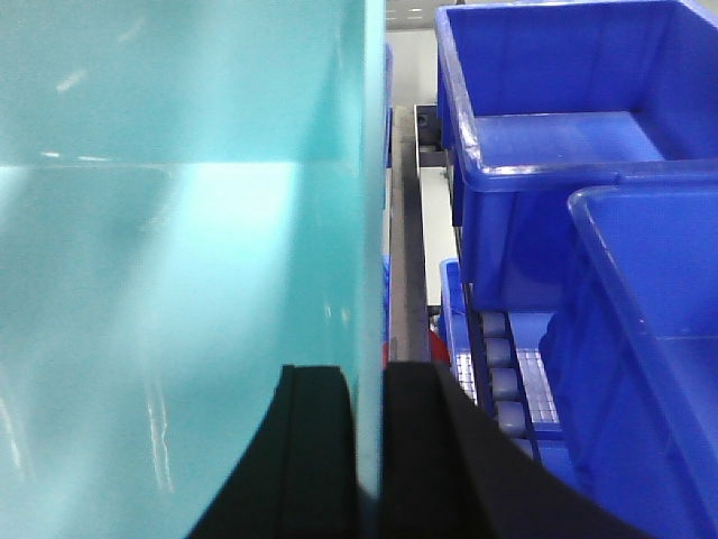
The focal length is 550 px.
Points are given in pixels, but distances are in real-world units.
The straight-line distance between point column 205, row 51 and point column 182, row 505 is 194 mm.
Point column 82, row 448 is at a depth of 214 mm.
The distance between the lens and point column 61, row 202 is 249 mm.
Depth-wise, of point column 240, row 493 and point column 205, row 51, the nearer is point column 240, row 493.
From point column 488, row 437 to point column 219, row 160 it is 206 mm.
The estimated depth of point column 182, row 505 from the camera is 208 mm.
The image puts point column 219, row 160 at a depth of 262 mm.
